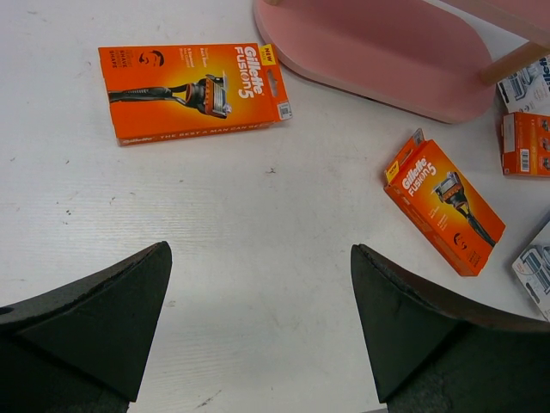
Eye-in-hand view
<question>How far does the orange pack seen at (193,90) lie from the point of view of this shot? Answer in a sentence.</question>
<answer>The orange pack seen at (193,90) lies at roughly 36.4 centimetres from the camera.</answer>
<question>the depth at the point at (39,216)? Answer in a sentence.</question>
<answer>In this image, the depth of the point at (39,216) is roughly 31.8 centimetres.</answer>
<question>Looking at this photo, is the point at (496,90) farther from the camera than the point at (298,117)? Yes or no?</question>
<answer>yes</answer>
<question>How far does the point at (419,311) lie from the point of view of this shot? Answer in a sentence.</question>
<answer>The photo places the point at (419,311) at a depth of 8.1 centimetres.</answer>
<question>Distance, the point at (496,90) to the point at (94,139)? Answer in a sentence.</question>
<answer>As the crow flies, the point at (496,90) to the point at (94,139) is 61.0 centimetres.</answer>
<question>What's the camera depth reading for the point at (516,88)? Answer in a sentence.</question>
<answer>The distance between the lens and the point at (516,88) is 55.6 centimetres.</answer>
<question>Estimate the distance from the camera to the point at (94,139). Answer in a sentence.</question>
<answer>The photo places the point at (94,139) at a depth of 34.5 centimetres.</answer>
